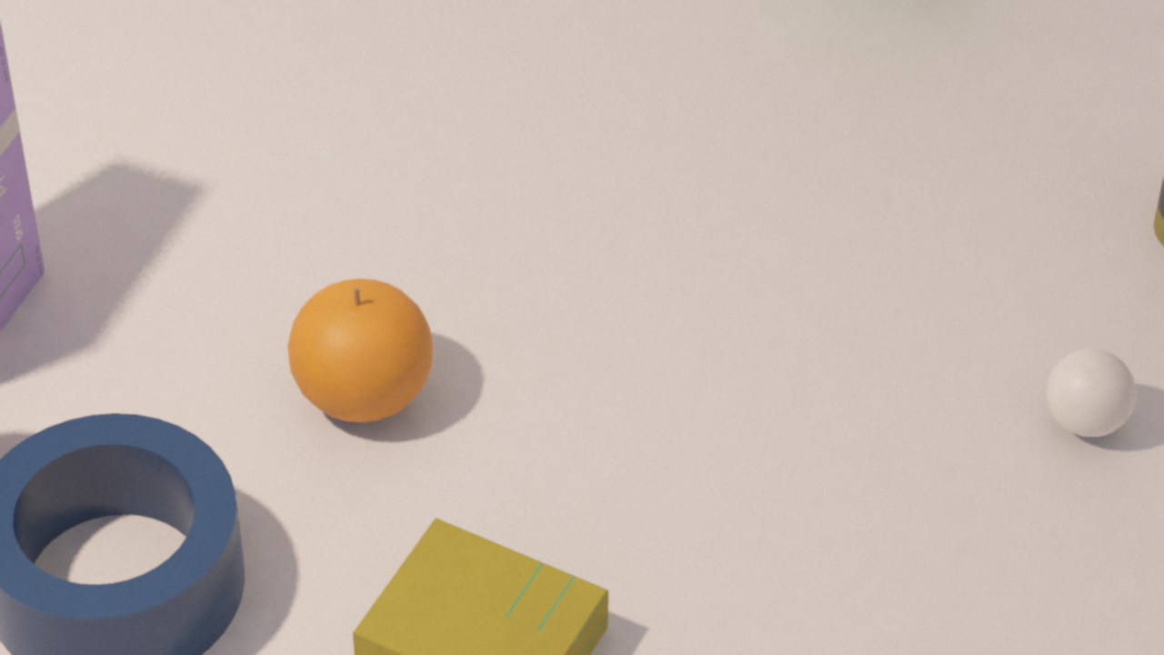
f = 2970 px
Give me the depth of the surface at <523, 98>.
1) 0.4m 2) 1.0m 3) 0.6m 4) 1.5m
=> 4) 1.5m
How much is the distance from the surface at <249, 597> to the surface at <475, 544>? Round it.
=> 0.1m
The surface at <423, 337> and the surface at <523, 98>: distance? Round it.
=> 0.2m
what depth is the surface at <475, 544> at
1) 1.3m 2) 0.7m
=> 1) 1.3m
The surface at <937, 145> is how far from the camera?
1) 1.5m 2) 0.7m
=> 1) 1.5m
